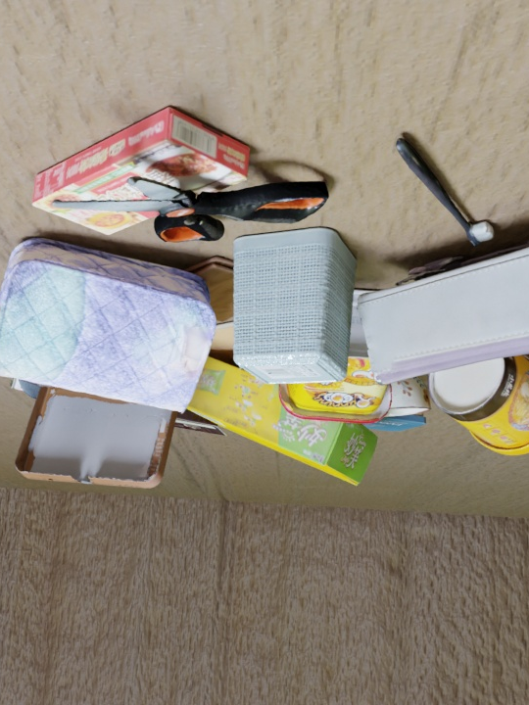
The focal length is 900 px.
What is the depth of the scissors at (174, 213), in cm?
61.4
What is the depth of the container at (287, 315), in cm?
76.2
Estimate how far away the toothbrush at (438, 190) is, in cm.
63.6
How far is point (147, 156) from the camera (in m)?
0.620
